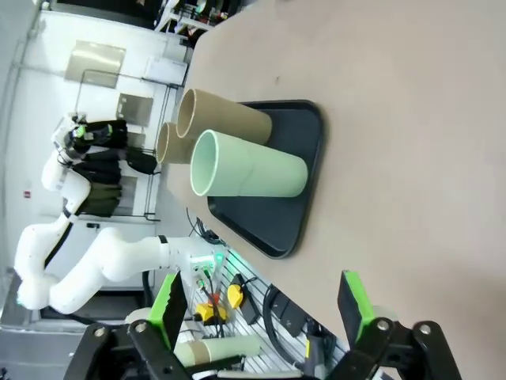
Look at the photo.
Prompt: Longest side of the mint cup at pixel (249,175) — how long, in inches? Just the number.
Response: 6.8

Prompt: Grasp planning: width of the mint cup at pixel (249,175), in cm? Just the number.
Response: 7.4

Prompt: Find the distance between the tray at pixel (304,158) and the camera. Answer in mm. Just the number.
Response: 441

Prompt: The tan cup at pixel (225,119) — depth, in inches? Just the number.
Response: 18.1

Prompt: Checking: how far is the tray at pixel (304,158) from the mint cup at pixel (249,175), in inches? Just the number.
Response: 4.6

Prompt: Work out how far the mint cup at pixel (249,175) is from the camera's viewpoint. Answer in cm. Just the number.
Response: 36.7

